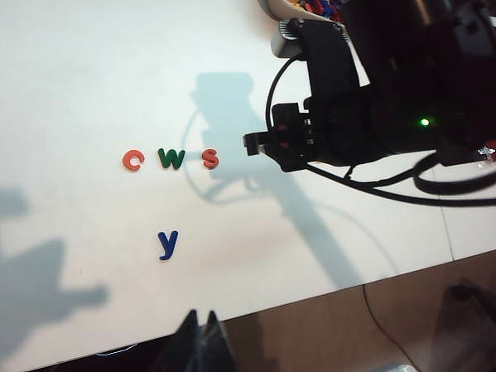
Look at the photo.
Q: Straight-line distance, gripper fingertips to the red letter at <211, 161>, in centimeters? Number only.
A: 39.1
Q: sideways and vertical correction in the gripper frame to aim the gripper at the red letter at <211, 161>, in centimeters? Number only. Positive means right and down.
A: -2.8, 13.9
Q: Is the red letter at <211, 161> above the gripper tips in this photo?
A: yes
